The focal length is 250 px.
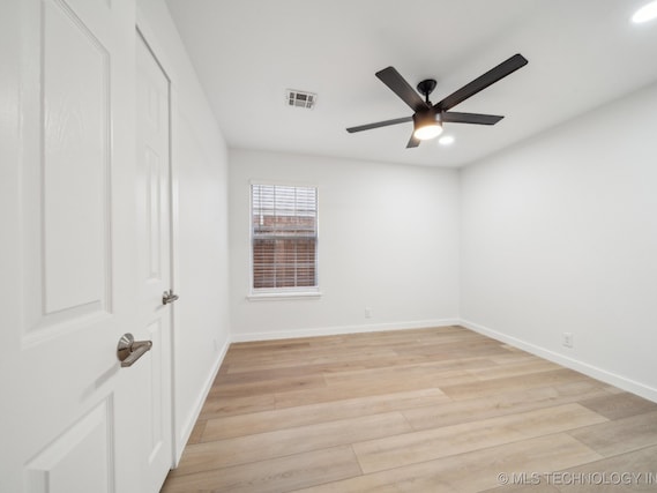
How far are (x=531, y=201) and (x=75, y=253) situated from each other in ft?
12.3

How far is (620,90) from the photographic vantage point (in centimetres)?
197

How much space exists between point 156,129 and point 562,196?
11.5ft

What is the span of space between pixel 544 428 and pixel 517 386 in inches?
21.8

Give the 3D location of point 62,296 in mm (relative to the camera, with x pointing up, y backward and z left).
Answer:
(-104, -540, 547)

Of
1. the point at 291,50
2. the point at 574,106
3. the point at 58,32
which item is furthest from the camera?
the point at 574,106

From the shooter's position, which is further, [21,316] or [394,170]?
[394,170]

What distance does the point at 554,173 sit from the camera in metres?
2.58

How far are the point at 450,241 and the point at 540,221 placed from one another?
1295mm

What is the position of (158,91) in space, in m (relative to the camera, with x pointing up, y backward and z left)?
(0.77, -1.29, 0.84)

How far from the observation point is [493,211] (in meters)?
3.34

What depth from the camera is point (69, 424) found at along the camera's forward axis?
1.76 feet

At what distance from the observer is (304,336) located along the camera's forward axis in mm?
3400

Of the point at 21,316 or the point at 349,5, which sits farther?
the point at 349,5

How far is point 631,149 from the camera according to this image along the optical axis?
6.57ft

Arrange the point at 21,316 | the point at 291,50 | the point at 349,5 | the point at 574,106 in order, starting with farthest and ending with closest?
the point at 574,106 > the point at 291,50 > the point at 349,5 > the point at 21,316

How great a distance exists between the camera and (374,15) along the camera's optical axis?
1431 mm

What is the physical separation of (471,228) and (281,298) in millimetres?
2998

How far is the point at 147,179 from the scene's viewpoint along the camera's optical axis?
1.13 meters

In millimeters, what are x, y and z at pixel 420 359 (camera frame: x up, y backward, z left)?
(-1239, -2688, -1023)

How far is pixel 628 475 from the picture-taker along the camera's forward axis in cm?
128

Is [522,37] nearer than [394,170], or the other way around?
[522,37]

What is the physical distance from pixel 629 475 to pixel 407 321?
8.16 ft
